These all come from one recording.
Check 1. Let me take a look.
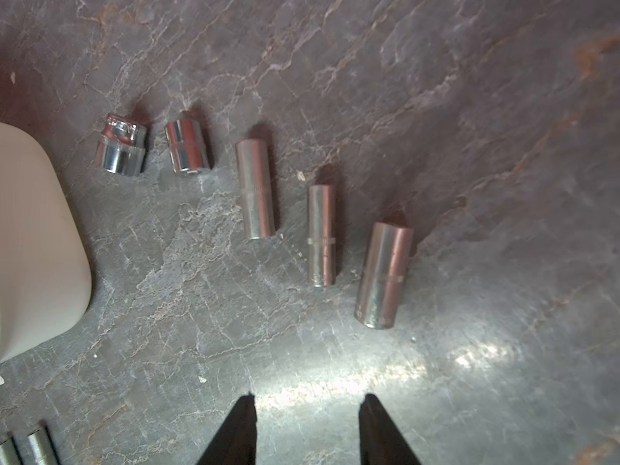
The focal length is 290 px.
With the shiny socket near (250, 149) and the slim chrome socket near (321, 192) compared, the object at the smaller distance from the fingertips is the slim chrome socket.
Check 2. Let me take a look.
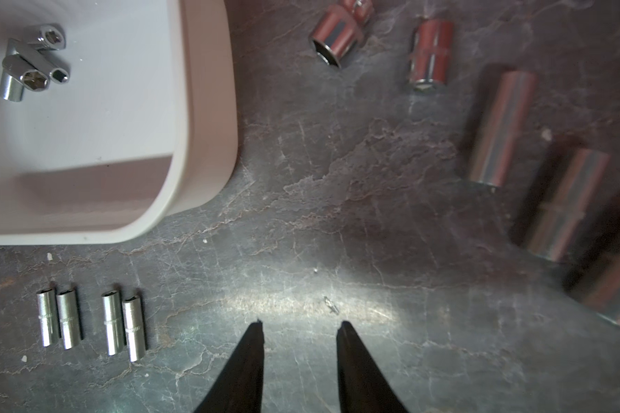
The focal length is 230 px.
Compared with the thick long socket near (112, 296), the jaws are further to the right in the image.
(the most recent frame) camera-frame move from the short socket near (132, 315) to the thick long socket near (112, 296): 21 mm to the left, 11 mm up and 6 mm forward
